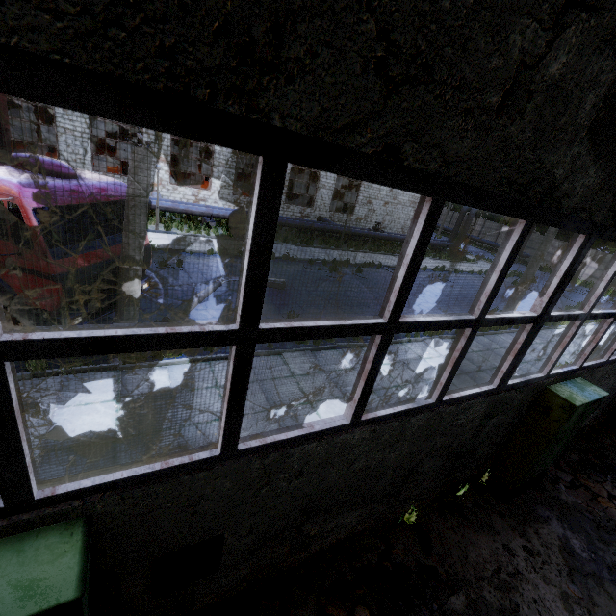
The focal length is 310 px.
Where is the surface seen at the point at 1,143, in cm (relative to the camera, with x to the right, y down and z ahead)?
(-763, -408, 766)

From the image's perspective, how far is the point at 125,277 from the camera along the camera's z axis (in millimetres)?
6684

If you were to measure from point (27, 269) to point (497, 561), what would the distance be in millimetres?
9502

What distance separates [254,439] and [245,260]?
169cm

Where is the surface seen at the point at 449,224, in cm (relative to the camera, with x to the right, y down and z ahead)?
(2375, -1402, 5188)

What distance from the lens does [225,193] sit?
23875mm

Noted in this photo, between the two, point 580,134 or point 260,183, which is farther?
point 580,134

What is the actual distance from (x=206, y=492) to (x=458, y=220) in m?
35.5

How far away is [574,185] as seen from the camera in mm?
2910

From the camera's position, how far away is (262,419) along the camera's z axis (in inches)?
262

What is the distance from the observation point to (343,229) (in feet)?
81.7

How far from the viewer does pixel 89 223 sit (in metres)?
7.90

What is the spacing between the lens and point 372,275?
61.8ft

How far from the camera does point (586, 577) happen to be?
5.02 metres

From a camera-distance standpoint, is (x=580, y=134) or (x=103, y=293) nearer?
(x=580, y=134)

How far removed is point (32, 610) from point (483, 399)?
4.83m

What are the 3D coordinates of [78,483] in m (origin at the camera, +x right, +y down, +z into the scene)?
(-1.56, 1.19, 2.09)

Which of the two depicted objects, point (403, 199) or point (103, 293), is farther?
point (403, 199)

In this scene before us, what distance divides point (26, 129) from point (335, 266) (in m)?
31.6

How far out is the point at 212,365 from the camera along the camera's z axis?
7.91 m

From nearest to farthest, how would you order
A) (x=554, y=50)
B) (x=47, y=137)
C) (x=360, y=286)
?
(x=554, y=50) → (x=360, y=286) → (x=47, y=137)

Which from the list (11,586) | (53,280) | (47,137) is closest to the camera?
(11,586)

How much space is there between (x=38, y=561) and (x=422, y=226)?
333 cm
